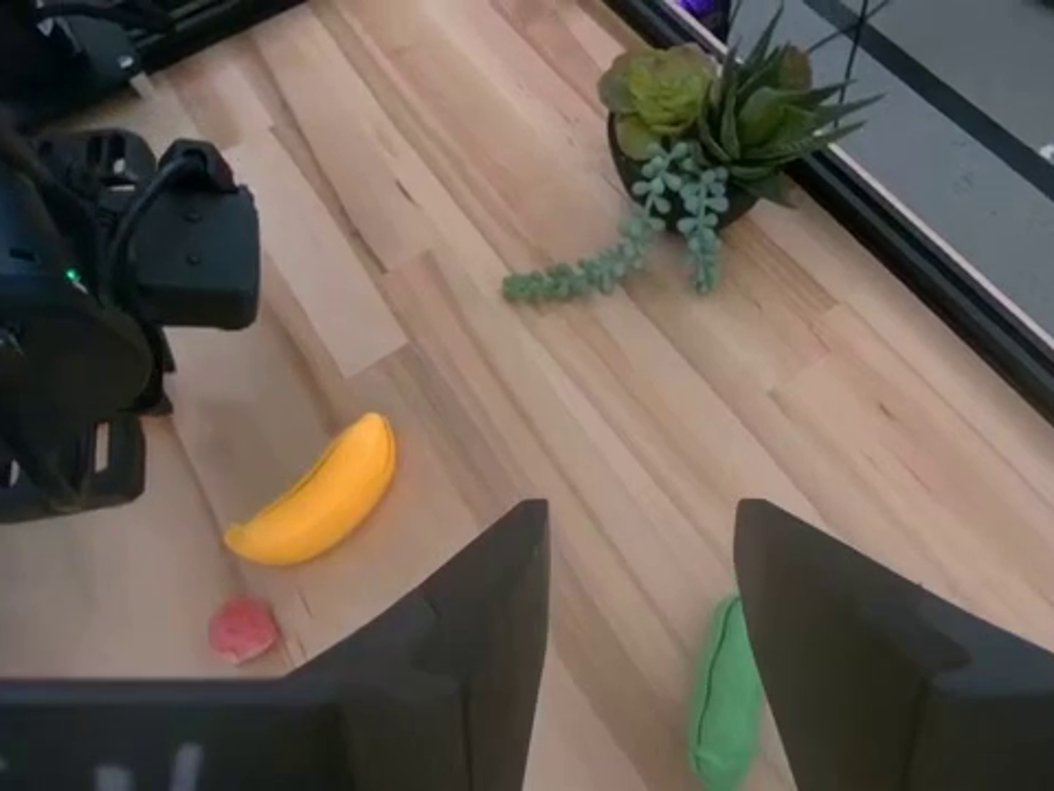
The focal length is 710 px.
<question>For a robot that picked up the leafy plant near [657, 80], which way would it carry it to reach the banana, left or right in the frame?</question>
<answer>Left.</answer>
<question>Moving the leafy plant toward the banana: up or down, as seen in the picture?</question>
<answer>Down.</answer>
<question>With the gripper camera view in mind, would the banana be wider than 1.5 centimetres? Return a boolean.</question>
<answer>True</answer>
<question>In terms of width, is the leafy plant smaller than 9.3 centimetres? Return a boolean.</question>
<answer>True</answer>
